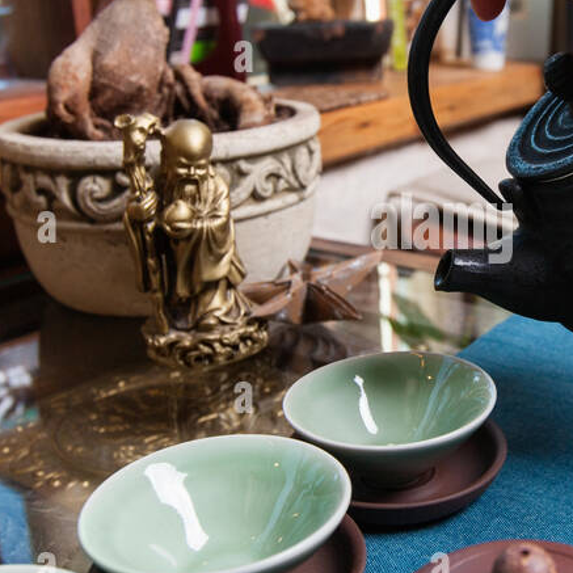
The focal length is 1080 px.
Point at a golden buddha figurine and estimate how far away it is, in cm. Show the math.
Location: (186, 248)
Opposite edges: (151, 117), (210, 365)
Size in the image = sqrt((210 - 151)**2 + (365 - 117)**2) = 255 px
Actual size ~ 10.8 cm
Depth = focal length * actual size / size in the image = 1080 * 10.8 / 255 = 45.7 cm
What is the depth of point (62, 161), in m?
0.49
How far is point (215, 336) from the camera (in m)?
0.47
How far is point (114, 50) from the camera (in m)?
0.54
